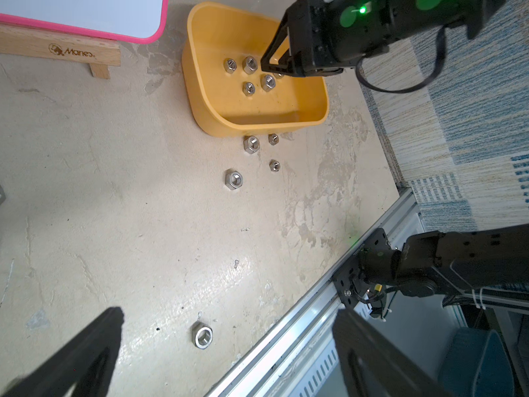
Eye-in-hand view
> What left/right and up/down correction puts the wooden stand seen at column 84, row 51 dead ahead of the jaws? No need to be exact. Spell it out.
left fourteen centimetres, up eleven centimetres
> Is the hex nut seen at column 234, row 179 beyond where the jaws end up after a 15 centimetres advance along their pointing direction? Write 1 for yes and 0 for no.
1
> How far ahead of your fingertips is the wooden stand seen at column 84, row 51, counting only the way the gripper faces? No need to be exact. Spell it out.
nineteen centimetres
